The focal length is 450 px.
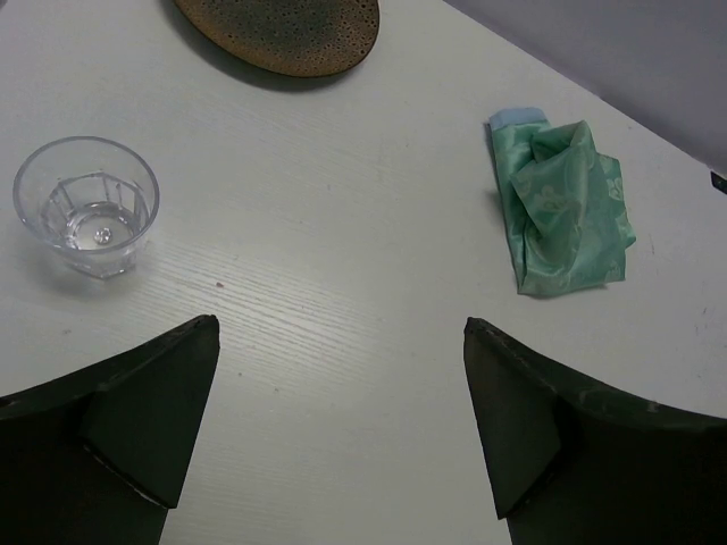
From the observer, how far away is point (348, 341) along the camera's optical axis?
1.390 ft

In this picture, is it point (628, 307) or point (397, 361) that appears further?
point (628, 307)

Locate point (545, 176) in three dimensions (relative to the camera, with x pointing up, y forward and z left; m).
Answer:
(0.115, 0.507, -0.218)

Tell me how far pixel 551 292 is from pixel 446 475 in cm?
24.7

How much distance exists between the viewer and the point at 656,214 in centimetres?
67.8

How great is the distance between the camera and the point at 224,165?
1.387 ft

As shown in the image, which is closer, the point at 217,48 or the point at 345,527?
the point at 345,527

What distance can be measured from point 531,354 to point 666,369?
2.033 feet

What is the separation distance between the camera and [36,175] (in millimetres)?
294

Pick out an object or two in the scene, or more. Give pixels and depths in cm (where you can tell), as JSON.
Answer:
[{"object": "clear glass", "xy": [85, 203]}, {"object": "placemat", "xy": [560, 203], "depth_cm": 49.8}, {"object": "plate", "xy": [284, 27], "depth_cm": 48.8}]

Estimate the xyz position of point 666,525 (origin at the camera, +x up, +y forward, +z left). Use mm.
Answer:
(-32, 57, -40)

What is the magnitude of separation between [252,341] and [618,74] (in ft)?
2.226

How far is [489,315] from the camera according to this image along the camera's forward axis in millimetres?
495

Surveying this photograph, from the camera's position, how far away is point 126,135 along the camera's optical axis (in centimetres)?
39.4

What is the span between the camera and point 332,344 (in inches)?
16.42

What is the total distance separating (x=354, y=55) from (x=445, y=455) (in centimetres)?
44.2

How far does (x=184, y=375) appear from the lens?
0.120 metres
